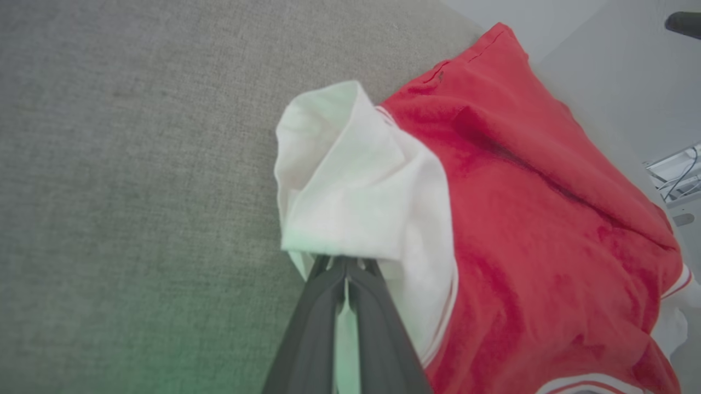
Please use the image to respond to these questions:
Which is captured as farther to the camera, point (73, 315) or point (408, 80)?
point (408, 80)

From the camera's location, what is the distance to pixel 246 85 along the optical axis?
0.129 metres

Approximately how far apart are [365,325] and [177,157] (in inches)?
3.83

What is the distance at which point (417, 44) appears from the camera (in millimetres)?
212

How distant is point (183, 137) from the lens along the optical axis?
110mm

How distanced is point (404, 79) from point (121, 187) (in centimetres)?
17.0

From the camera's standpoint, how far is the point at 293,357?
0.057 m

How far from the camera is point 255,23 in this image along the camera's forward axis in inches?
5.75

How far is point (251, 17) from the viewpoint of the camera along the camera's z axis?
0.146 meters

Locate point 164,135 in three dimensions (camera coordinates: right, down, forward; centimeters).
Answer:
(-7.5, -3.0, 10.7)

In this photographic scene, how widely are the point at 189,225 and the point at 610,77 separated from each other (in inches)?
42.17

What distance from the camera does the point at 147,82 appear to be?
0.111 meters

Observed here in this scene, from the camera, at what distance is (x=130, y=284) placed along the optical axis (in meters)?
0.090

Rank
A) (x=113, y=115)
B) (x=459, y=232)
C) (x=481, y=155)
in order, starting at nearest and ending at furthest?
(x=113, y=115) < (x=459, y=232) < (x=481, y=155)

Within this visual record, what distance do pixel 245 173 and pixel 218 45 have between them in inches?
2.79

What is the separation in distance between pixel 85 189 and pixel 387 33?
0.205 metres

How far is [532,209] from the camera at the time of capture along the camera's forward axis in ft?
0.593

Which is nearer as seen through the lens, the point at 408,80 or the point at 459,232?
the point at 459,232

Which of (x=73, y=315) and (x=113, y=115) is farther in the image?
(x=113, y=115)

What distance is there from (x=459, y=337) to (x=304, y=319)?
0.084 meters

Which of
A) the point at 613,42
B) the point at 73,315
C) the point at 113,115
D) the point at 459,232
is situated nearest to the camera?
the point at 73,315

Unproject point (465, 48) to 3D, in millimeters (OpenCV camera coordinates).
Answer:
(110, -153, 250)

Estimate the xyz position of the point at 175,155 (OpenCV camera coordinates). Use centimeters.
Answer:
(-7.0, -2.2, 10.6)
